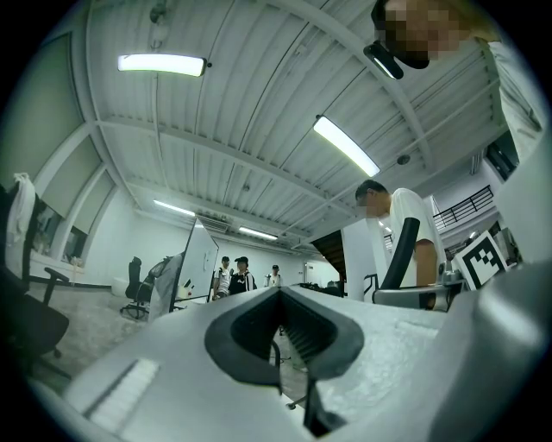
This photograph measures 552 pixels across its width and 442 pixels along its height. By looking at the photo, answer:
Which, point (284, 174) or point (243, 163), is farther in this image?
point (284, 174)

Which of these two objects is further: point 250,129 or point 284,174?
point 284,174

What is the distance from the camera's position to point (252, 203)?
294.8 cm

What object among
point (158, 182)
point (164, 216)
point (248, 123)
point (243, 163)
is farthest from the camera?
point (164, 216)

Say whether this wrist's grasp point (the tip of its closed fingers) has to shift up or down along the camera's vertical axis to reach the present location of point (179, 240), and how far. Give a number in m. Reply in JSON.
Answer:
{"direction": "down", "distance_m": 0.514}

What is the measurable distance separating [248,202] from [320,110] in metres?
2.25

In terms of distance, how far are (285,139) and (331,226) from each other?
2.42m

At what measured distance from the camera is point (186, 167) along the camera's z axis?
2009 mm

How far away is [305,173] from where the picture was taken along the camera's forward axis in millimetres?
2089

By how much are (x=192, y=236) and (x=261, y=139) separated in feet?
4.92

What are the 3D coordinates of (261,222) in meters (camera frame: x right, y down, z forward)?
(-0.411, 0.028, 3.427)

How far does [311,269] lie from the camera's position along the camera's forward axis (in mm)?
4504

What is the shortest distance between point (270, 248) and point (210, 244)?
8.918ft

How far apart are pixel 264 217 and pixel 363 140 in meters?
2.79

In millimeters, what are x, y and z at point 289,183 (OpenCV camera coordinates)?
(197, -614, 2049)

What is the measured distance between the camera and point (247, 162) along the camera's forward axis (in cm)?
174.3

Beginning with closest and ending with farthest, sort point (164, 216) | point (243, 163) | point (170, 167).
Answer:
point (243, 163)
point (170, 167)
point (164, 216)

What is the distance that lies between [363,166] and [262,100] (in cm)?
148.1

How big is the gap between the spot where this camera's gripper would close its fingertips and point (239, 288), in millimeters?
1996

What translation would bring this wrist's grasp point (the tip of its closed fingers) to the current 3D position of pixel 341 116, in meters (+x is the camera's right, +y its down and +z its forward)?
(0.762, -1.324, 1.107)

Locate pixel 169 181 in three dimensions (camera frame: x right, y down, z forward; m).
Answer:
(-2.385, -0.878, 2.324)

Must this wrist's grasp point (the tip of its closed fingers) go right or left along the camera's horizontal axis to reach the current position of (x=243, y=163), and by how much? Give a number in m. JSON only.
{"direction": "left", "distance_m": 0.492}

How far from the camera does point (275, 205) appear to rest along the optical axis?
116.87 inches

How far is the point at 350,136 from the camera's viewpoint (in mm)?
1425

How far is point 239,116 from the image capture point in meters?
1.32

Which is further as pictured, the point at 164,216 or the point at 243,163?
the point at 164,216

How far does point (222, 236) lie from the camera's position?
3869mm
